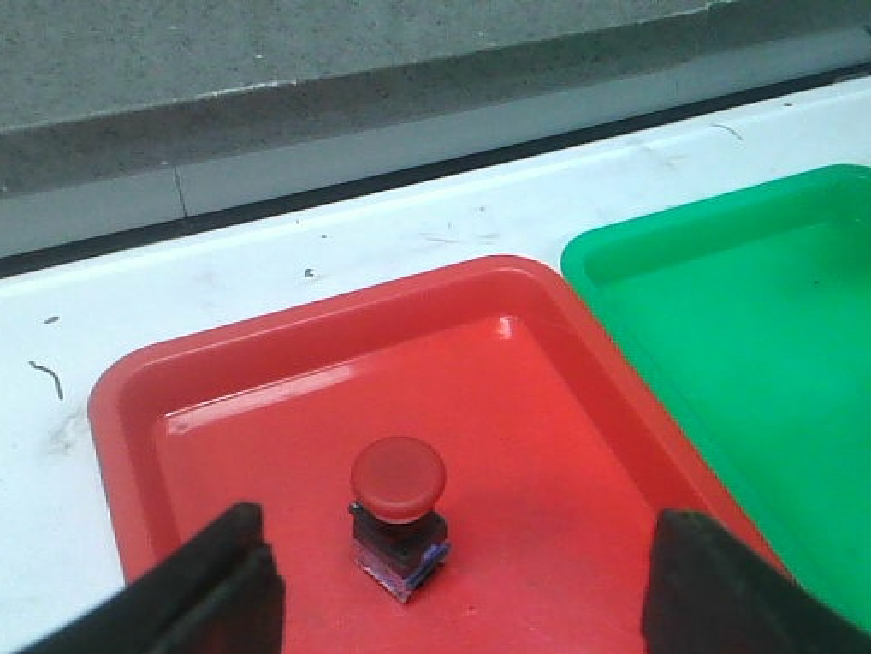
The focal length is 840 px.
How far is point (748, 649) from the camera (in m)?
0.088
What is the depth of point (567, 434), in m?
0.446
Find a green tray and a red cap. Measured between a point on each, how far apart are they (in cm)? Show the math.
Green tray: at (820, 326), depth: about 51.3 cm
Red cap: at (397, 478), depth: about 33.3 cm
Gap across the image: about 25.1 cm
Depth gap = 51.3 - 33.3 = 18.0 cm
Total distance = sqrt(gap across the image^2 + depth gap^2) = sqrt(25.1^2 + 18.0^2) = 30.9 cm
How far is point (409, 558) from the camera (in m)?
0.355
